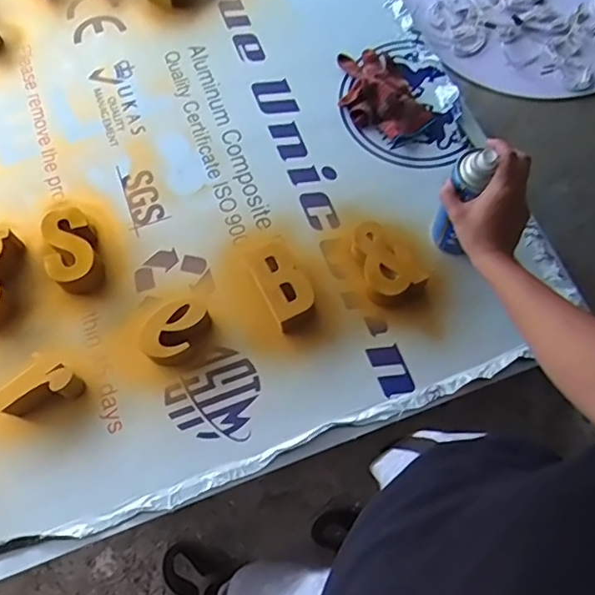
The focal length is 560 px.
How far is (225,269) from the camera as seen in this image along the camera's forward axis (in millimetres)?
780

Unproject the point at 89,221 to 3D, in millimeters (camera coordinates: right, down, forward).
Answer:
(-296, -108, 810)

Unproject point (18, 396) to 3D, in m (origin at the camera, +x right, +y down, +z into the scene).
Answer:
(-0.337, 0.121, 0.690)

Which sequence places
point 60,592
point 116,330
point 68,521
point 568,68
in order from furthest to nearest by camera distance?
point 60,592, point 568,68, point 116,330, point 68,521

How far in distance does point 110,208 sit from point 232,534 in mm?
913

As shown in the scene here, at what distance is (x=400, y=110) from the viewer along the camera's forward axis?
0.880 meters

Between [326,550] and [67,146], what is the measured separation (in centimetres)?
108.8

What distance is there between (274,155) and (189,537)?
97.6 centimetres

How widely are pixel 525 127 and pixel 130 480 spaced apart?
0.836 m

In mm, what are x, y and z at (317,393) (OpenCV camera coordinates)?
(26, 125, 718)

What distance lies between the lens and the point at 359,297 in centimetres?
76.9

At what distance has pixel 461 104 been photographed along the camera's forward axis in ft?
2.934

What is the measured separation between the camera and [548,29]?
102.8 cm

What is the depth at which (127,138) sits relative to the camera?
89.4 centimetres

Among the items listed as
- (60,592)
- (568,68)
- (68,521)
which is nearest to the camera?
(68,521)

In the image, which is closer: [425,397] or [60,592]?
[425,397]

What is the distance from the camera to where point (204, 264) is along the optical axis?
2.624 ft

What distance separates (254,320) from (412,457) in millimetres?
281

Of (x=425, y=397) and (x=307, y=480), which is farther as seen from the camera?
(x=307, y=480)

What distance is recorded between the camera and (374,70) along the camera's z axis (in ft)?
3.093

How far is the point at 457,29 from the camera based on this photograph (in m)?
1.033

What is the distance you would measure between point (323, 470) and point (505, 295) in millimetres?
951
